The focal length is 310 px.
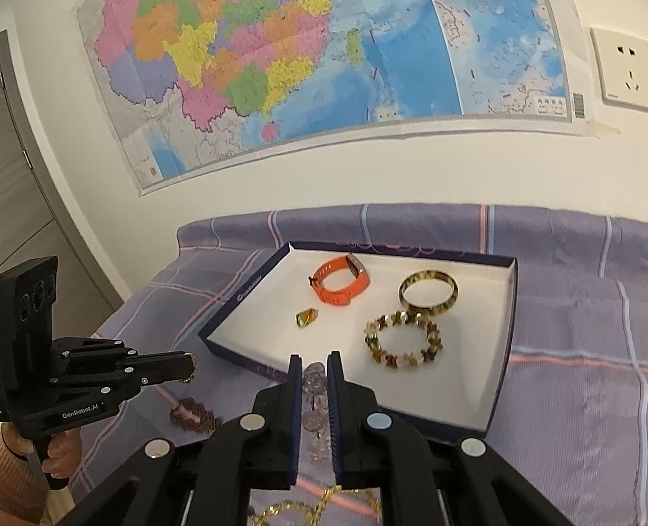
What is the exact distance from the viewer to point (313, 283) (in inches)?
13.78

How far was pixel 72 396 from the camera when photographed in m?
0.13

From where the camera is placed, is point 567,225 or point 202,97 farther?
point 202,97

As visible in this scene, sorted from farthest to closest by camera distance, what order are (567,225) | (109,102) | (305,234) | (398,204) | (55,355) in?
1. (109,102)
2. (305,234)
3. (398,204)
4. (567,225)
5. (55,355)

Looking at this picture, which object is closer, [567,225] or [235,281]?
[567,225]

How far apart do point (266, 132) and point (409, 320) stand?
1.136ft

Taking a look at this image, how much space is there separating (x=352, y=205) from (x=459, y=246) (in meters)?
0.16

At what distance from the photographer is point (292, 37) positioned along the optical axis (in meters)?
0.32

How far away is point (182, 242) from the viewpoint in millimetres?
673

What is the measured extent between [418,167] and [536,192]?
15.4 centimetres

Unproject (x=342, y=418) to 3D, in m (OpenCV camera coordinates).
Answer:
(0.006, 0.043, 0.078)

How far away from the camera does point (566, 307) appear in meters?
0.22

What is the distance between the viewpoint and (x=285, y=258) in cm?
42.4

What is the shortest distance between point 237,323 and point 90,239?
1.32m

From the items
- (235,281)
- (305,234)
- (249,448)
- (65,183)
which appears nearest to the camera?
(249,448)

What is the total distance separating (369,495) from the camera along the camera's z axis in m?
0.16

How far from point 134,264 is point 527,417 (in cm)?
130.8

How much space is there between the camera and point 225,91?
1.376 ft

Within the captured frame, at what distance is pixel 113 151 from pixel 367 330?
0.84 m

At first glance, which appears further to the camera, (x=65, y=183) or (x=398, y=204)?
(x=65, y=183)

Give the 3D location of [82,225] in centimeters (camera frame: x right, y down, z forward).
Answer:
(-114.6, -20.8, 112.0)

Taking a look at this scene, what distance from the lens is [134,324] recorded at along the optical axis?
1.406 feet

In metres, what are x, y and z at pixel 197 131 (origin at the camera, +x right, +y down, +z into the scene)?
(-0.233, -0.250, 0.500)
